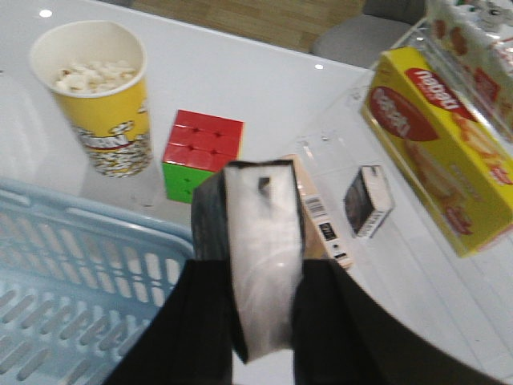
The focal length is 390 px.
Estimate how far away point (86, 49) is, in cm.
46.1
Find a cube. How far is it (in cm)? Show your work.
Position in the image: (203, 142)
Opposite edges: (190, 202), (208, 114)
Size in pixels = √((208 - 190)² + (202 - 114)²) = 90 px
Real size ≈ 12.0 cm
Distance from the camera = focal length · real size / size in pixels = 390 · 12.0 / 90 = 52.0 cm
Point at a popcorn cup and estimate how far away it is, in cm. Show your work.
Position in the image: (109, 120)
Opposite edges: (66, 24), (150, 158)
Size in pixels = √((150 - 66)² + (158 - 24)²) = 158 px
Real size ≈ 19.3 cm
Distance from the camera = focal length · real size / size in pixels = 390 · 19.3 / 158 = 47.6 cm
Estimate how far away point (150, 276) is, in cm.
37.3
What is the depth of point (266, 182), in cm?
9.9
